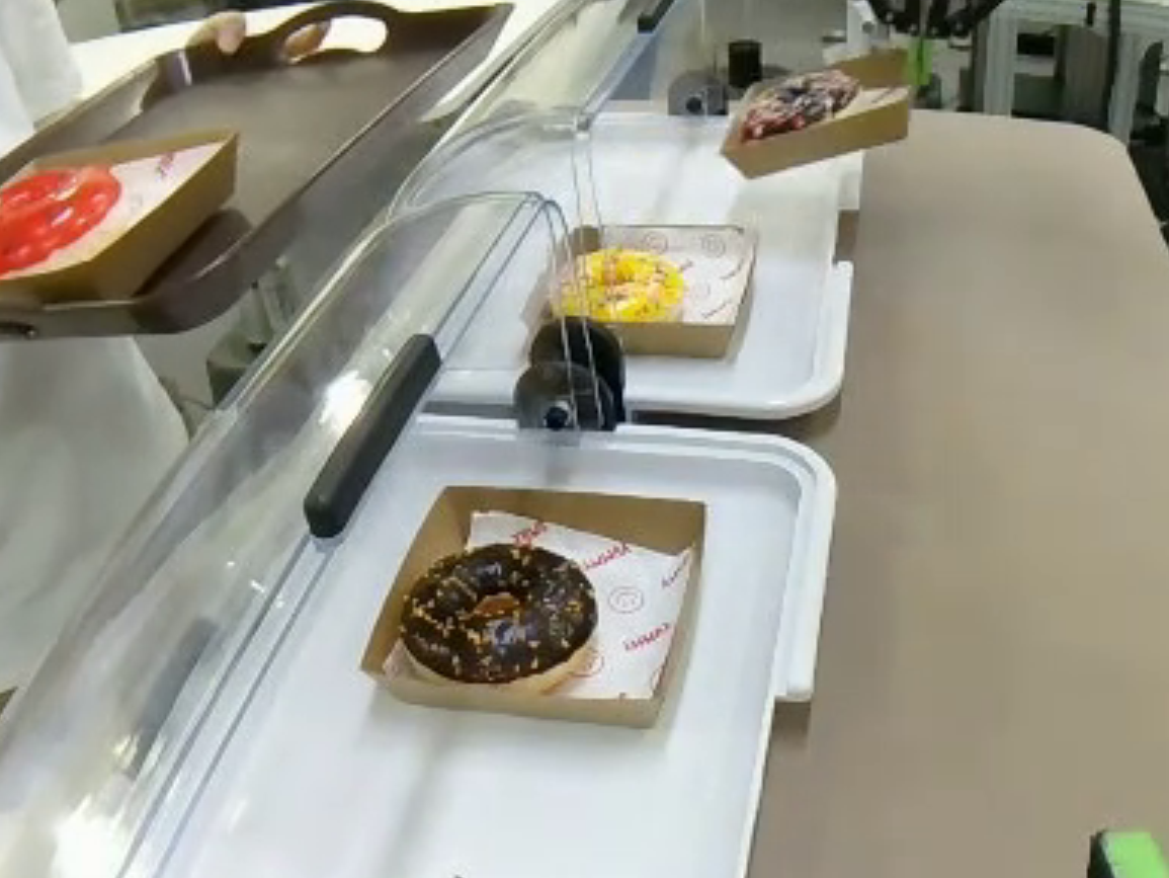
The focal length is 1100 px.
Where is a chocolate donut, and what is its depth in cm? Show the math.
Location: (496, 615)
Edges: (406, 604), (593, 626)
Span in the image = √((593 − 406)² + (626 − 604)²) = 188 px
Real span ≈ 9.1 cm
Distance = focal length × real span ÷ span in the image = 1100 × 9.1 ÷ 188 = 53.2 cm
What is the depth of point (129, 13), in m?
3.937
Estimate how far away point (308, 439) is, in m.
0.355
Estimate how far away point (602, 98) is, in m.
0.581
